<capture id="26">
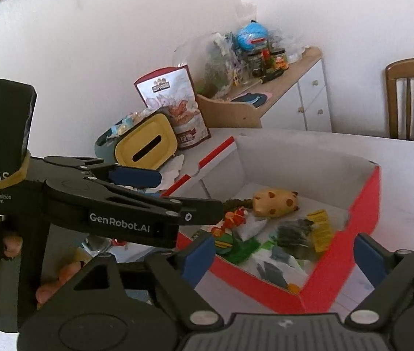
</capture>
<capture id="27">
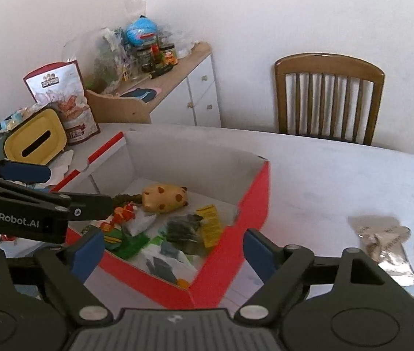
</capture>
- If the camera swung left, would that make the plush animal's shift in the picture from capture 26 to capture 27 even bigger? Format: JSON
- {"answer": "no"}
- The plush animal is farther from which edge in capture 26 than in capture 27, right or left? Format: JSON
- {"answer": "left"}
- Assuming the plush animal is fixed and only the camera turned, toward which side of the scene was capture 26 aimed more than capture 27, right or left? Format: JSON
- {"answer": "left"}
